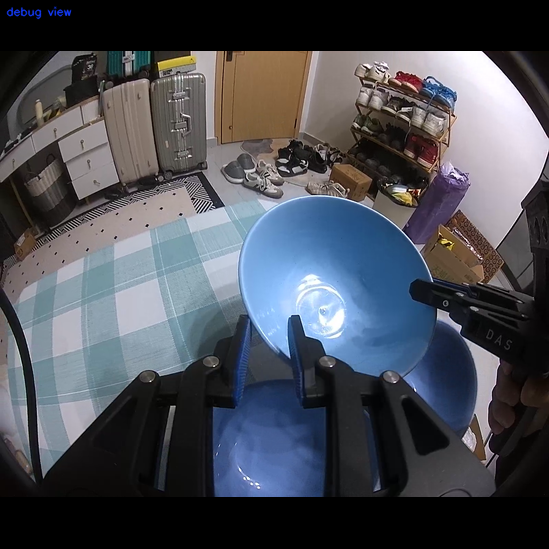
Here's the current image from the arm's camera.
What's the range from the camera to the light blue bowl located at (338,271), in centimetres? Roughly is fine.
23 cm.
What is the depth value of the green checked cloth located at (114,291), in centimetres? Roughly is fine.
29 cm.
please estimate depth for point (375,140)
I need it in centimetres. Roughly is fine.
130 cm.
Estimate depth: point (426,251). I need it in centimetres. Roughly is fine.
100 cm.
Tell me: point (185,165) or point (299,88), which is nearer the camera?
Point (185,165).
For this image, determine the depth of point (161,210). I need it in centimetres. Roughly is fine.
130 cm.
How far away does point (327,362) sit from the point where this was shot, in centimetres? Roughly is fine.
8 cm.
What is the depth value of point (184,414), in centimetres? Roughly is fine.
5 cm.
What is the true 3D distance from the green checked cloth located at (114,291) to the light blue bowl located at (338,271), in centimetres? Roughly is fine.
36 cm.
